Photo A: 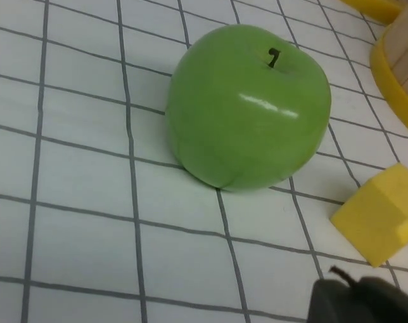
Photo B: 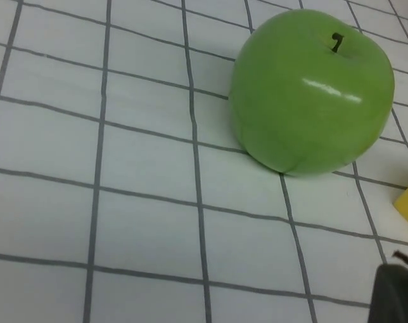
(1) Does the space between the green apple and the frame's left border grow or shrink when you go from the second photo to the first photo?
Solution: Shrink
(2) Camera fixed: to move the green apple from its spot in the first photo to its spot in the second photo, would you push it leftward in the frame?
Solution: No
